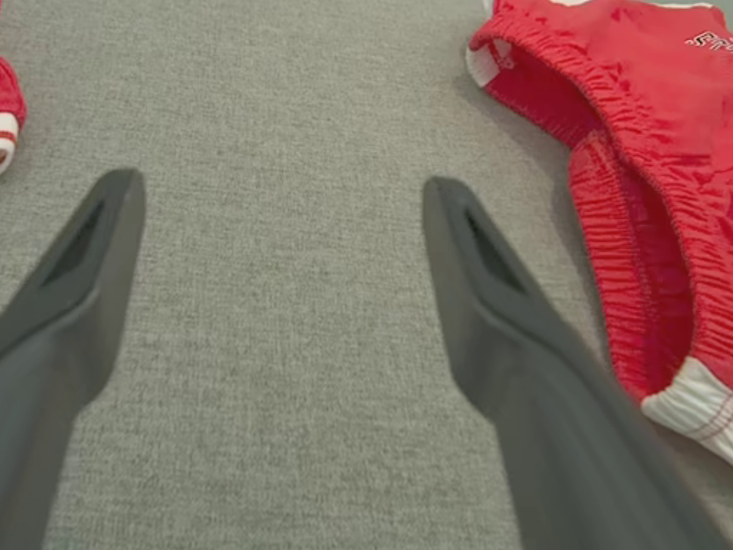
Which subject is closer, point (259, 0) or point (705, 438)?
point (705, 438)

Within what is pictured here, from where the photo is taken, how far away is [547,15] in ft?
0.983

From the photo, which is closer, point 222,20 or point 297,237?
point 297,237

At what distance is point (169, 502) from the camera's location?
6.61 inches

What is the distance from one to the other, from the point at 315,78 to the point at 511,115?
8.8cm

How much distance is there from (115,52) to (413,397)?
0.179 meters

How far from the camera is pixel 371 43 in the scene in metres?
0.325

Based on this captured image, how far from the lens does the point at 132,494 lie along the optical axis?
166mm

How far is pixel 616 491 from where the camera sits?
72 mm

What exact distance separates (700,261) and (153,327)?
6.27 inches

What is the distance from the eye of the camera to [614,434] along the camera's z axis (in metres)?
0.076

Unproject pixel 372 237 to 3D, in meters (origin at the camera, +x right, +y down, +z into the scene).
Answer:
(0.002, -0.013, 0.239)

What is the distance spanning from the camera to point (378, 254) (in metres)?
0.234

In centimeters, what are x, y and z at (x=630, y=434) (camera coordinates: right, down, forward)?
(2.6, 1.5, 7.6)

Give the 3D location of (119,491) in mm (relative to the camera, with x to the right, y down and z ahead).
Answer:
(-58, 51, 166)

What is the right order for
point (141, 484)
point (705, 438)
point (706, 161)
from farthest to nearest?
point (706, 161) > point (705, 438) > point (141, 484)

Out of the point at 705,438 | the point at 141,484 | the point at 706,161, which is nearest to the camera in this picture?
the point at 141,484

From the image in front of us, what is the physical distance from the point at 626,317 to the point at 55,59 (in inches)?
8.83

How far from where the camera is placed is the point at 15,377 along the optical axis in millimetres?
70

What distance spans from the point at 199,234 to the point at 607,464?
6.48 inches

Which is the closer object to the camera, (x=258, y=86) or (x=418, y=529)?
(x=418, y=529)

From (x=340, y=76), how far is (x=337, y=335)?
0.442ft

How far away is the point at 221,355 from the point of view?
194mm
